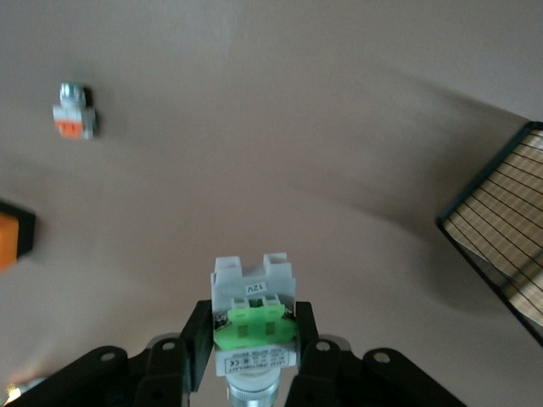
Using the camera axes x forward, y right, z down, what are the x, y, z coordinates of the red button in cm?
14.0, -0.9, 4.7
